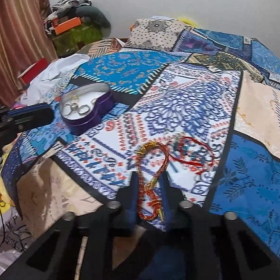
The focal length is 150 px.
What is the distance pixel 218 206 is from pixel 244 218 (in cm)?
2.5

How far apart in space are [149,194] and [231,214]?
6.3 cm

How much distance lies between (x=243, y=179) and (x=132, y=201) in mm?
99

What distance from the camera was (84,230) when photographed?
64 millimetres

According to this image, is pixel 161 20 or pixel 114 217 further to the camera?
pixel 161 20

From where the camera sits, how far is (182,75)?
0.906ft

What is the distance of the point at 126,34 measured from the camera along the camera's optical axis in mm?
1383

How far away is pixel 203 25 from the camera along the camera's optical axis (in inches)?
37.99

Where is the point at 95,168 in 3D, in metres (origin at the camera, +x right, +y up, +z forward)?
(-0.042, -0.026, 0.131)

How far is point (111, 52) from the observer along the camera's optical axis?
0.90 metres

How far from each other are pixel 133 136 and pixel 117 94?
14.9cm

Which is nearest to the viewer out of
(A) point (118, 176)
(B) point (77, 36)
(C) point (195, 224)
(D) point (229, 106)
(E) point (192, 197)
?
(C) point (195, 224)

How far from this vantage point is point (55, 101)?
11.64 inches

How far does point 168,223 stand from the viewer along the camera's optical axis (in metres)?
0.07

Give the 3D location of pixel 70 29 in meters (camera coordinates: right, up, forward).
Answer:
(-0.729, 1.134, 1.050)

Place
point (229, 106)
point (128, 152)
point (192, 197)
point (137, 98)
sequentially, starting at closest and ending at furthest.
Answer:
point (192, 197), point (128, 152), point (229, 106), point (137, 98)

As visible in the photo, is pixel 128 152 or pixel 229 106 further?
pixel 229 106

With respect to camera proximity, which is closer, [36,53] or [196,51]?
[196,51]

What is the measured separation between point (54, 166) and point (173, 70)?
285 mm

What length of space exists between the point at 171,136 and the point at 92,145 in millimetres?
85

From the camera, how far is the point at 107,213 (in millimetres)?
72

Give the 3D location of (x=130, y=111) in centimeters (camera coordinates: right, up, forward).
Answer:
(-1.2, 3.7, 18.8)

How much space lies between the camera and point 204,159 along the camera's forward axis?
130 mm
